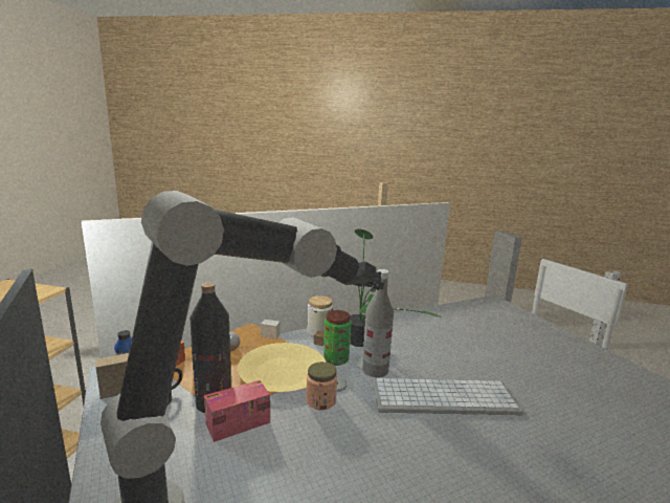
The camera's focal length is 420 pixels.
The distance from the camera to the box at [237, 410] comes out to 909 millimetres.
The distance between the lens and the bottle at [209, 346] is 937 millimetres.
Looking through the camera, the plate at [278, 366] is about 1184 millimetres away.
In this photo, of the point at [136, 242] and the point at [450, 399], the one closer to the camera is the point at [450, 399].
From the viewpoint of this photo, the jar at [321, 386] is 990 millimetres away.
The distance from the camera to the point at [452, 359] exceeds that to the point at [108, 374] by 249 millimetres.
Of the point at [263, 417] and the point at [446, 212], the one in front from the camera's view is the point at [263, 417].
The point at [89, 460] is at a depth of 840 millimetres.
